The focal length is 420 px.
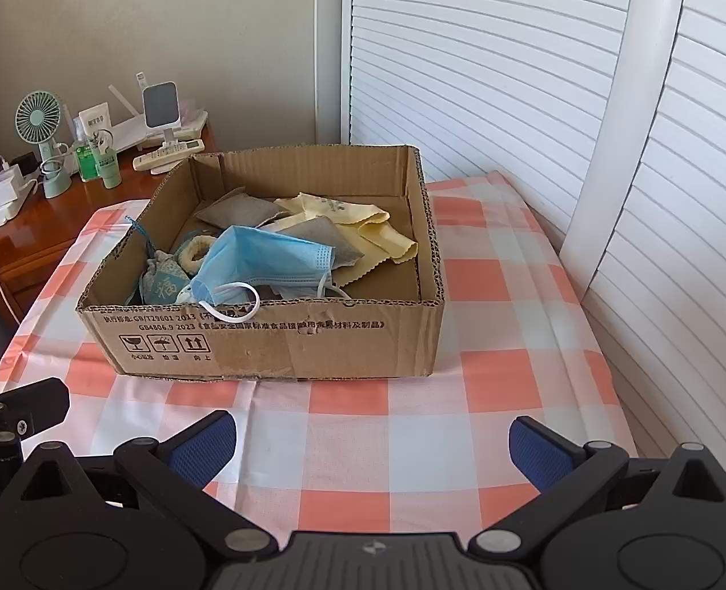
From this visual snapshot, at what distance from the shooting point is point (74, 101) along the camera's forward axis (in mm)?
722

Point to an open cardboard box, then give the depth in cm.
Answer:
(286, 343), 27.1 cm

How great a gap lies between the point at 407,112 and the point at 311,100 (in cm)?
36.6

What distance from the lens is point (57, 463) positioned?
0.067m

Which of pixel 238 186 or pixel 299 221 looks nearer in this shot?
pixel 299 221

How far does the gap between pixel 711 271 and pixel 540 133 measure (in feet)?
0.882

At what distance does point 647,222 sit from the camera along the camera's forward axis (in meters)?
0.314

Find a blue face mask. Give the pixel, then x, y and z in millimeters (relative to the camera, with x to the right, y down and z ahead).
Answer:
(269, 258), at (-71, -28, 317)

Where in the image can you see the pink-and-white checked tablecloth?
(502, 338)

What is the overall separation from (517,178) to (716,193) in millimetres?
297

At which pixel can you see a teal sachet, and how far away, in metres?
(162, 281), 0.327 metres

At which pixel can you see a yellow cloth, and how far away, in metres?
(365, 218), 0.407 metres

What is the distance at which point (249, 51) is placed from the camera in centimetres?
84.2

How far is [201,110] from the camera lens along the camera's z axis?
0.832 m

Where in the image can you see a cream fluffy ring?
(195, 253)

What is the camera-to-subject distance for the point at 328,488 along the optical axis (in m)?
0.247

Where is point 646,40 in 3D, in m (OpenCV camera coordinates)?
(0.228, -0.214, 0.245)

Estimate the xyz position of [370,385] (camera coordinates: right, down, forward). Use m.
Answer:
(0.005, 0.065, 0.303)

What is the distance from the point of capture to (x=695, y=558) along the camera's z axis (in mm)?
39

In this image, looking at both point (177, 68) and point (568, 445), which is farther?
point (177, 68)

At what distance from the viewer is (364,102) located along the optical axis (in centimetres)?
88.5

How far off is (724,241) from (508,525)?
1.072ft

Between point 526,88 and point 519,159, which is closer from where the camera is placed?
point 526,88
